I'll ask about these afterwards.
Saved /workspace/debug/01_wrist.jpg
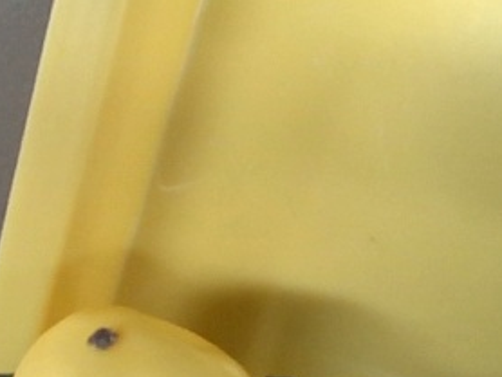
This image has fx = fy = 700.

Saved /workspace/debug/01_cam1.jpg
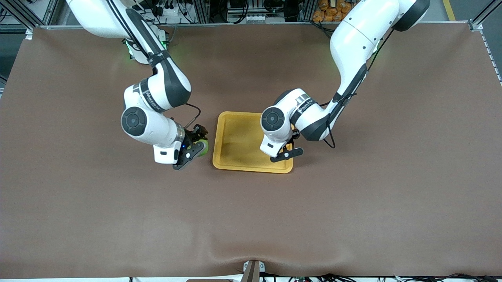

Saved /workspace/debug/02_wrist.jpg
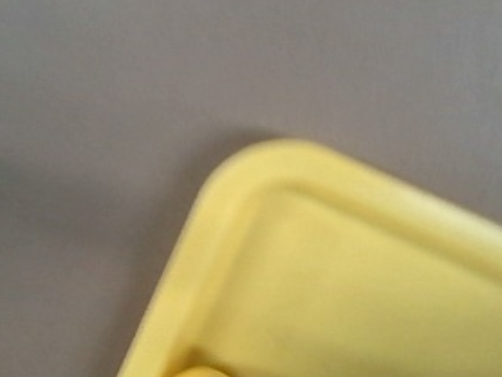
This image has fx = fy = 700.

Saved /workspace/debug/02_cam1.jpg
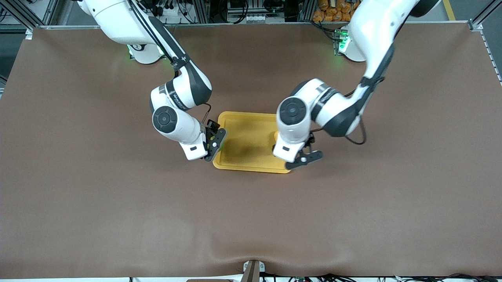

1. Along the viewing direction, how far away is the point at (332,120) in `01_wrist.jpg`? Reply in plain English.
The camera's distance to the point at (332,120) in `01_wrist.jpg` comes out to 160 mm.
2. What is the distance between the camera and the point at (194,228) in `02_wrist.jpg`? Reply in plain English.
The point at (194,228) in `02_wrist.jpg` lies at roughly 275 mm from the camera.
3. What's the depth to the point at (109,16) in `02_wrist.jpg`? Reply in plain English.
Relative to the camera, the point at (109,16) in `02_wrist.jpg` sits at a depth of 274 mm.
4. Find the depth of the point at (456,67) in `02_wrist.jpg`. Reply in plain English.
The image puts the point at (456,67) in `02_wrist.jpg` at a depth of 271 mm.
